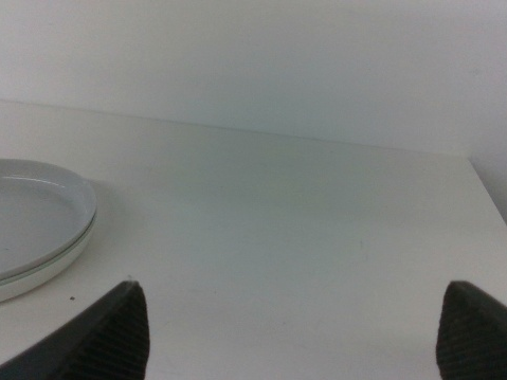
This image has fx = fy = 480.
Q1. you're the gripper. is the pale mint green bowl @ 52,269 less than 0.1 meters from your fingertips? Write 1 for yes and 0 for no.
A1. 0

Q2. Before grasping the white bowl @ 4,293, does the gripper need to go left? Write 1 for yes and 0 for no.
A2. 1

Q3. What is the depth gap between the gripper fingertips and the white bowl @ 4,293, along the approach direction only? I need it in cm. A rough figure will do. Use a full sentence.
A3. The along-axis distance from the fingertips to the white bowl @ 4,293 works out to 18 centimeters.

